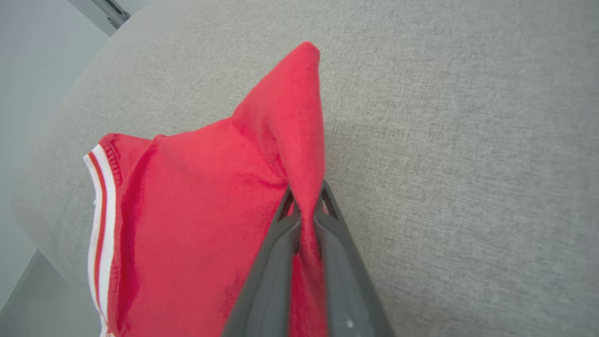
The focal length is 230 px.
Quick one: depth of the surface at 467,308?
=> 11.2 cm.
Determine whether the surface at 349,187 is positioned farther from the camera than the surface at 255,60.
=> No.
I'd like to know the distance between the surface at 349,187 and the surface at 467,308.
=> 8.8 cm.
depth check: the surface at 512,181 vs the surface at 437,83, which is farther
=> The surface at 437,83.
distance camera the surface at 251,79
=> 22.5 cm.
Depth reading at the surface at 57,198?
=> 28.6 cm.
